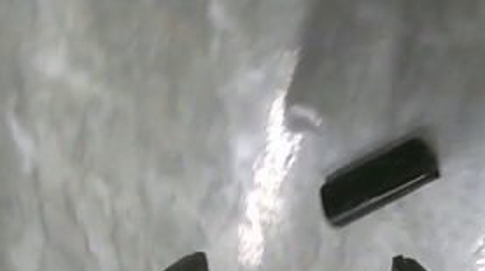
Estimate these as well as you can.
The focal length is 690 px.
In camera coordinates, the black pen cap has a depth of 7 inches.
